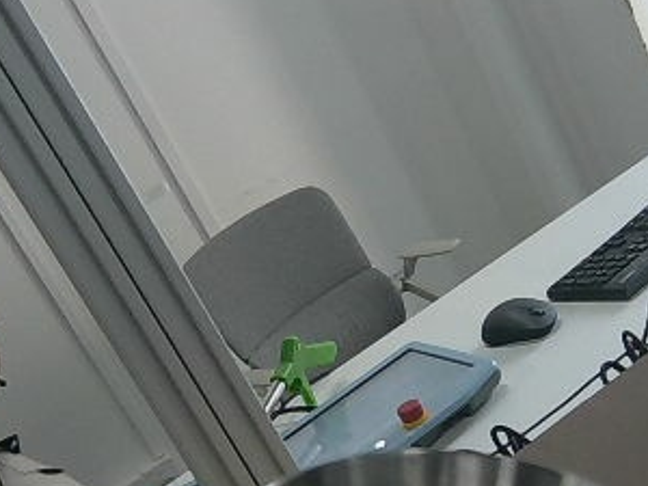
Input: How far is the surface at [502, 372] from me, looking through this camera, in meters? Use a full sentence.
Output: From where the picture was taken, the surface at [502, 372] is about 1.180 meters away.
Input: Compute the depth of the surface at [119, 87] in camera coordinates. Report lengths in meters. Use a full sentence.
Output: From the viewpoint of this photo, the surface at [119, 87] is 2.602 meters away.
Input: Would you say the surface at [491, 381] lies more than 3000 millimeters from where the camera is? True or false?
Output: false
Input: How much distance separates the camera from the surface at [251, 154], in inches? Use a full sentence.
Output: Seen from the camera, the surface at [251, 154] lies at a depth of 108.2 inches.
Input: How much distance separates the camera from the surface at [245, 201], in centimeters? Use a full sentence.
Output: The distance between the lens and the surface at [245, 201] is 273.7 centimeters.
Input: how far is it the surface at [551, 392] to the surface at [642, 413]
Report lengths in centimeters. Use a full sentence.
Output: The segment joining the surface at [551, 392] and the surface at [642, 413] has a length of 33.4 centimeters.
